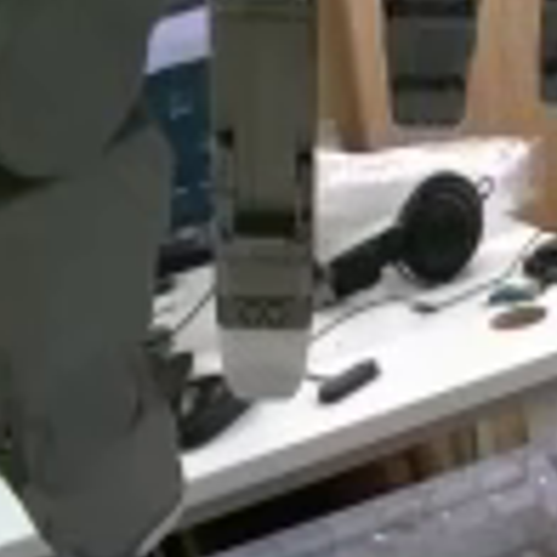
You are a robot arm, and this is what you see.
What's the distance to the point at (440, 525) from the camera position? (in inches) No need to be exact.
14 inches
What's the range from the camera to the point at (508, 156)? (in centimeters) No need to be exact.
112 centimeters
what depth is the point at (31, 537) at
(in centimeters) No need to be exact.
66 centimeters
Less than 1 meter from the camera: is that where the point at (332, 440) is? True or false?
true
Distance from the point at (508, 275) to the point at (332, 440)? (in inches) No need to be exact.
14 inches
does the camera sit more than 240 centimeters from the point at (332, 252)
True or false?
false
